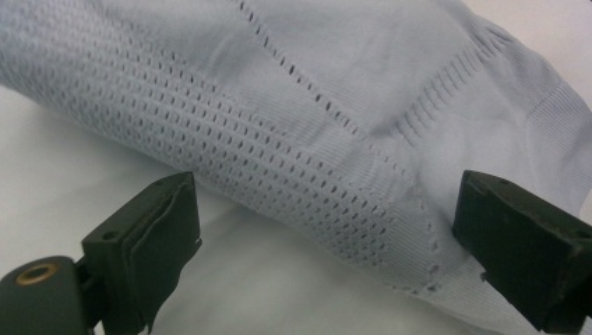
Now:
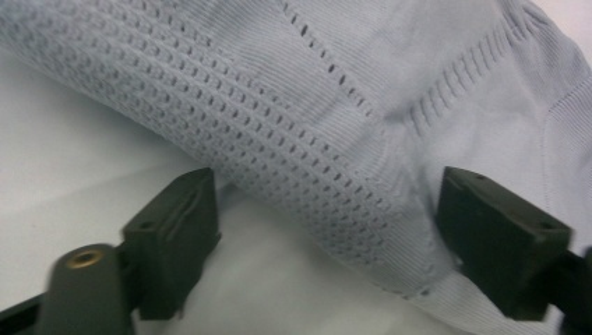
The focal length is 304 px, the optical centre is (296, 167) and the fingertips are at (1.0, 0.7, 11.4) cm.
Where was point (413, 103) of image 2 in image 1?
[398, 119]
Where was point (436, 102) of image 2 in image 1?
[421, 116]
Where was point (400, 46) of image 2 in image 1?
[376, 72]
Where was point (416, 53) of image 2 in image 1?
[393, 76]
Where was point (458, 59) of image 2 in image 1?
[435, 77]
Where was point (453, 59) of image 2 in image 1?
[430, 77]
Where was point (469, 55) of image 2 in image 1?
[444, 73]
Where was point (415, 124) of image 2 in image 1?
[405, 137]
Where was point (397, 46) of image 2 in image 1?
[374, 72]
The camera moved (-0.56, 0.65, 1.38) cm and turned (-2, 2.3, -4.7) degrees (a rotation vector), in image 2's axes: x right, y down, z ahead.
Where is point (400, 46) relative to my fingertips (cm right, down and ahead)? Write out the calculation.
Match in image 1: (376, 72)
Lens distortion: small
Corrected for the turn = (376, 72) rotated by (2, -2.3, 4.7) degrees = (372, 68)
Parallax in x = 372 - 400 = -28 px
Pixels from centre = 372 - 296 = 76 px
Depth = (focal length · move right - pixels from centre · move ahead) / parallax = (304 · (-0.56) - 76 · 1.38) / (-28) = (-170.24 - 104.88) / (-28) = -275.12 / (-28) = 9.8 cm
Right of the camera = (x - centre x) · depth / focal length = (400 - 296) · 9.8 / 304 = 3.4 cm
Down from the camera = (y - centre y) · depth / focal length = (46 - 167) · 9.8 / 304 = -3.9 cm
From the fingertips = (right, down, depth) - fingertips = (3.4, -3.9, 9.8) - (1.0, 0.7, 11.4) = (2.4, -4.6, -1.6) cm
If I closed now, would that point be between the fingertips? no
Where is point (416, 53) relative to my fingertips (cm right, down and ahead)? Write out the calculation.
Match in image 1: (393, 76)
Lens distortion: small
Corrected for the turn = (393, 76) rotated by (2, -2.3, 4.7) degrees = (388, 73)
Parallax in x = 388 - 416 = -28 px
Pixels from centre = 388 - 296 = 92 px
Depth = (focal length · move right - pixels from centre · move ahead) / parallax = (304 · (-0.56) - 92 · 1.38) / (-28) = (-170.24 - 126.96) / (-28) = -297.2 / (-28) = 10.6 cm
Right of the camera = (x - centre x) · depth / focal length = (416 - 296) · 10.6 / 304 = 4.2 cm
Down from the camera = (y - centre y) · depth / focal length = (53 - 167) · 10.6 / 304 = -4.0 cm
From the fingertips = (right, down, depth) - fingertips = (4.2, -4.0, 10.6) - (1.0, 0.7, 11.4) = (3.2, -4.7, -0.8) cm
If I closed now, would that point be between the fingertips? no
